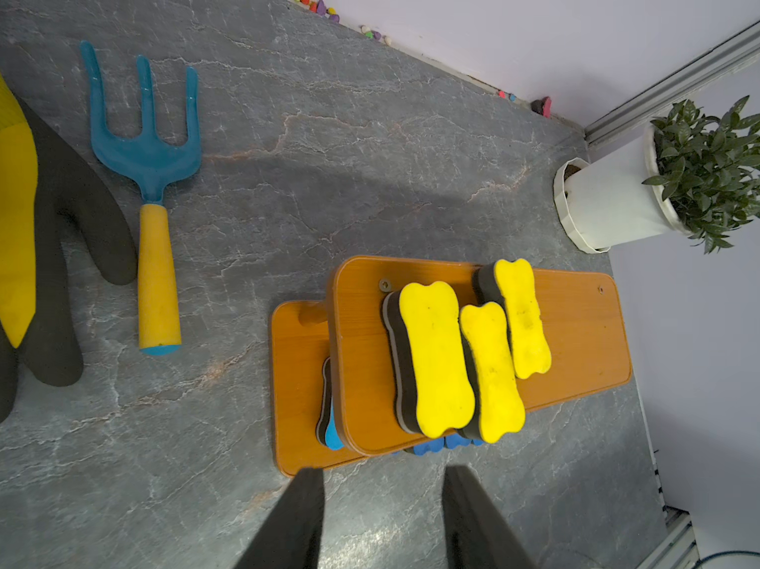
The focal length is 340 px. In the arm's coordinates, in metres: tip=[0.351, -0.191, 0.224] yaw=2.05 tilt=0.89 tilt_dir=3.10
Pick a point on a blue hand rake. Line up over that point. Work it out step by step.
Blue hand rake: pixel (150, 171)
Going straight down, the gripper lands at: (240, 427)
Offset right in the image ≈ -0.085 m
Offset up in the image ≈ 0.175 m
Image right, in the arm's axes = (cos(yaw), sin(yaw)) = (cos(2.05), sin(2.05)) = (-0.461, 0.887)
Image up, in the arm's axes = (-sin(yaw), cos(yaw)) = (-0.887, -0.461)
Move = offset right · image right + offset up · image up = -0.085 · (-0.461, 0.887) + 0.175 · (-0.887, -0.461) = (-0.116, -0.156) m
Target = tip + move = (0.351, -0.191) + (-0.116, -0.156) = (0.235, -0.347) m
Length of the move = √((-0.116)² + (-0.156)²) = 0.194 m
Lined up to begin with (within 0.02 m)? 0.194 ≥ 0.02, so no
